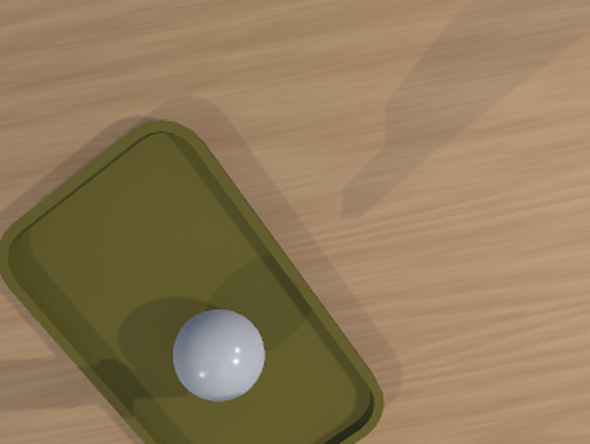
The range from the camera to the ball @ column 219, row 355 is 216 mm.
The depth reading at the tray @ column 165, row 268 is 250 mm.
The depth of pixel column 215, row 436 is 260 mm.
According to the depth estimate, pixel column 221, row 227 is 250 mm from the camera.
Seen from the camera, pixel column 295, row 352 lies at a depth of 259 mm.
